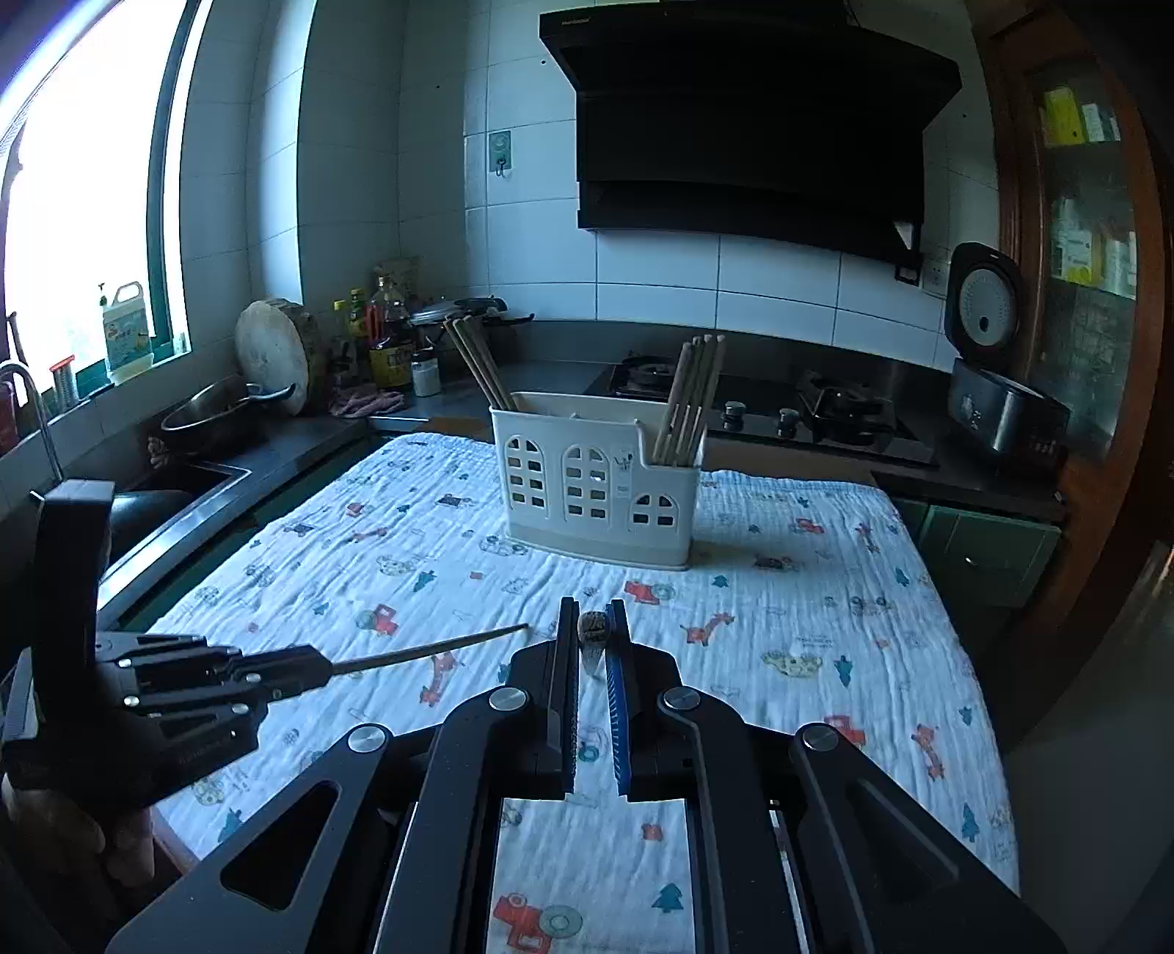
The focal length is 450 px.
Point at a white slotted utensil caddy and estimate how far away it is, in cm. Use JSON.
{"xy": [580, 485], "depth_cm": 40.6}
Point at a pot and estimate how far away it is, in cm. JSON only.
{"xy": [218, 419], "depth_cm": 71.5}
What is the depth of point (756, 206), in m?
0.873
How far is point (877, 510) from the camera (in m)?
0.508
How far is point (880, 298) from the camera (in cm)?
92.5
